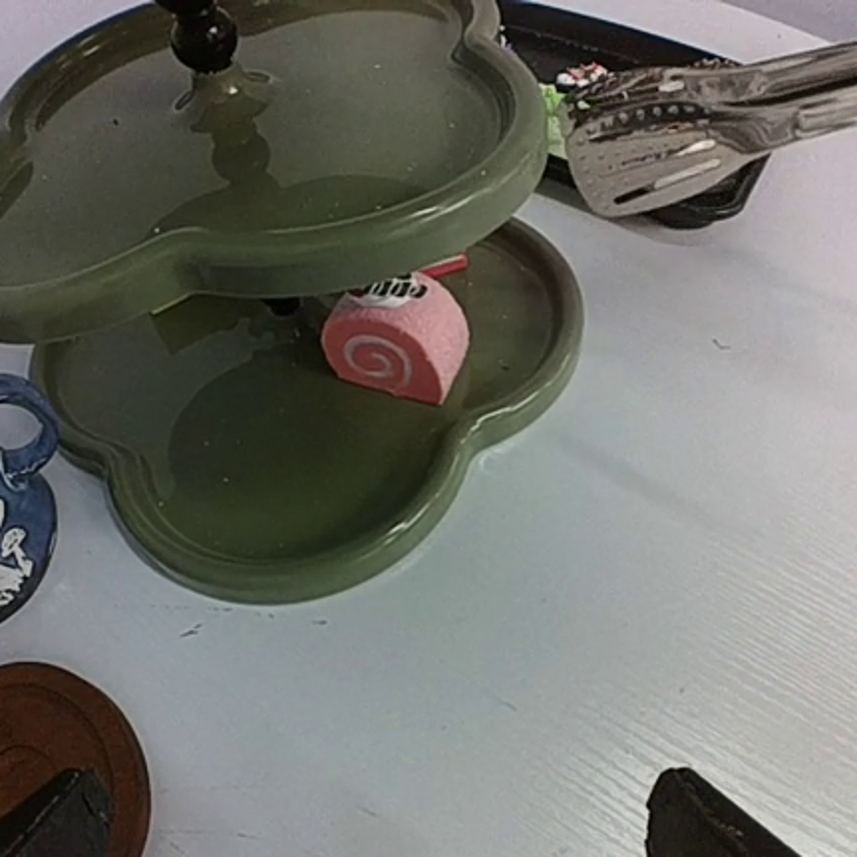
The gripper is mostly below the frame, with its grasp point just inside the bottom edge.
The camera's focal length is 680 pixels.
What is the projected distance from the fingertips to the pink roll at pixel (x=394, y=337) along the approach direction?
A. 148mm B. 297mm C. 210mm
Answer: C.
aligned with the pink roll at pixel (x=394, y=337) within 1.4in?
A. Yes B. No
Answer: A.
